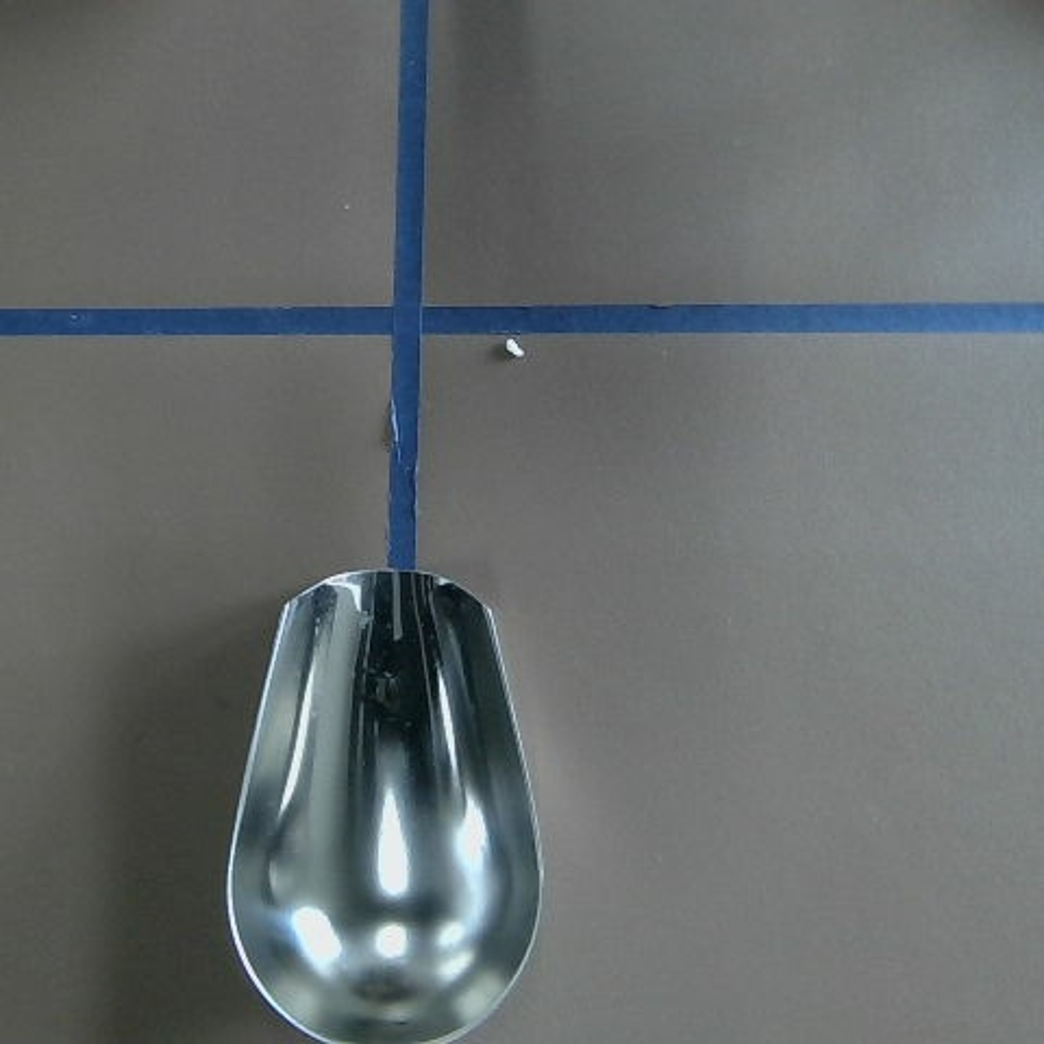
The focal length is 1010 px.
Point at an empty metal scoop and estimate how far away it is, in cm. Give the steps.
Location: (383, 816)
Edge pixels: (240, 806), (531, 806)
Span in the image = 531 - 240 = 291 px
True span ≈ 9.4 cm
Depth = focal length × true span / span in the image = 1010 × 9.4 / 291 = 32.6 cm
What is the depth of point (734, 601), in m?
0.34
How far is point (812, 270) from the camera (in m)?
0.35
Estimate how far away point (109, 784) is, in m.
0.36
